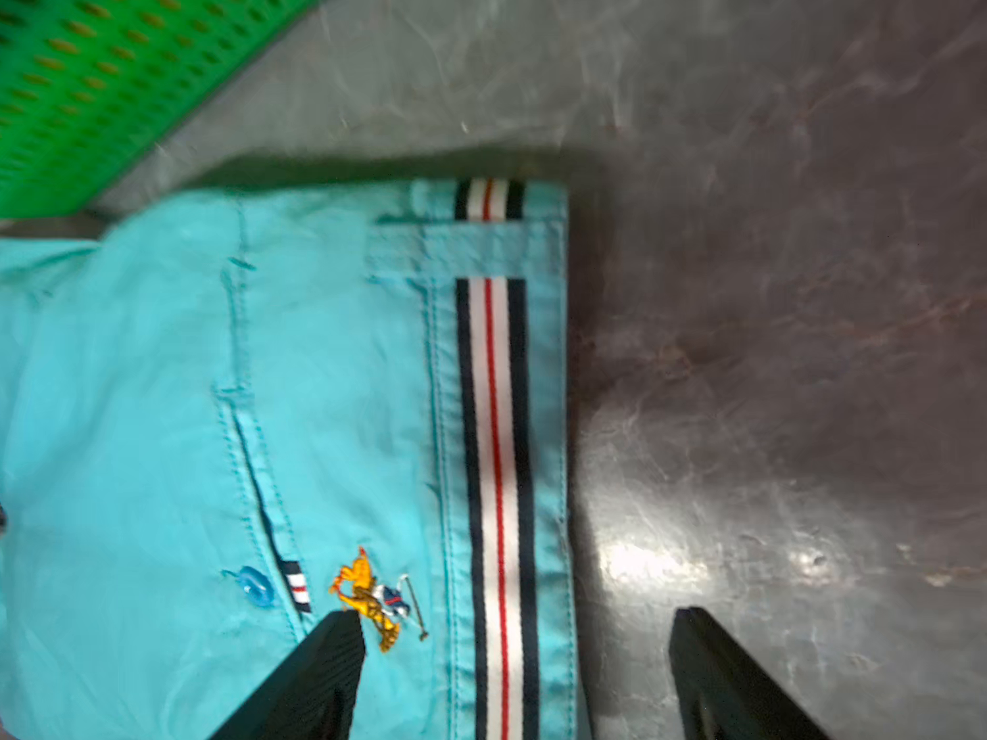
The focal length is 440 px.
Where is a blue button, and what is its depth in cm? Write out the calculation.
Position in the image: (252, 580)
Endpoints: (244, 566), (269, 607)
Apparent size = sqrt((269 - 244)^2 + (607 - 566)^2) = 48 px
Actual size: about 1.7 cm
Distance from the camera = focal length * actual size / apparent size = 440 * 1.7 / 48 = 15.6 cm
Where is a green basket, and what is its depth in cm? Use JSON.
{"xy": [33, 90], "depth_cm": 14.0}
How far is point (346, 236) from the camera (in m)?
0.14
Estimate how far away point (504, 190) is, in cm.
12.8
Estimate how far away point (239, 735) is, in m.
0.06
